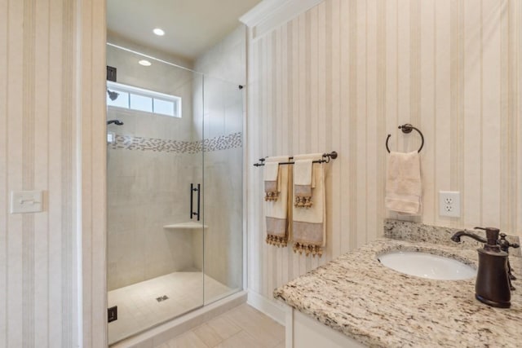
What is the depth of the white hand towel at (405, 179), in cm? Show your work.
Endpoints: (404, 152), (403, 213)
True size ~ 33.1 cm
Size in pixels = sqrt((404 - 403)**2 + (213 - 152)**2) = 61 px
Focal length ~ 240 px
Depth = focal length * true size / size in pixels = 240 * 33.1 / 61 = 130.2 cm
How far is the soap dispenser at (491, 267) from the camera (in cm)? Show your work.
Endpoints: (493, 227), (493, 306)
True size ~ 20.6 cm
Size in pixels = 306 - 227 = 79 px
Depth = focal length * true size / size in pixels = 240 * 20.6 / 79 = 62.6 cm
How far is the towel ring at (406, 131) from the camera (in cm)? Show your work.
Endpoints: (385, 140), (424, 140)
True size ~ 21.8 cm
Size in pixels = 424 - 385 = 39 px
Depth = focal length * true size / size in pixels = 240 * 21.8 / 39 = 134.2 cm
